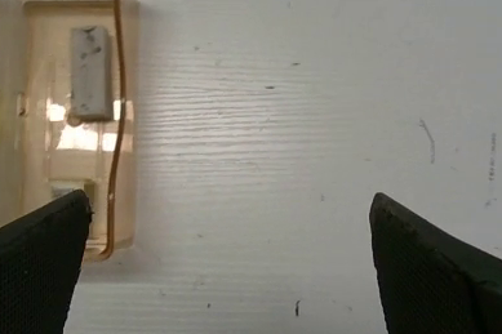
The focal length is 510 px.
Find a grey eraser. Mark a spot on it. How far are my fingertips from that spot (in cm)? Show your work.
Where the fingertips would meet: at (227, 204), depth ≈ 14.9 cm
Grey eraser: at (90, 72), depth ≈ 29.5 cm
Ahead = object depth − fingertip depth = 29.5 − 14.9 = 14.6 cm
Right of the fingertips ≈ -8.6 cm
Down from the fingertips ≈ -6.1 cm
Total distance = √(ahead² + right² + down²) = √(14.6² + (-8.6)² + (-6.1)²) = 18.0 cm
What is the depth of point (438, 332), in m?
0.10
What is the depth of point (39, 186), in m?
0.30
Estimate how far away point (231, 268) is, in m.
0.29
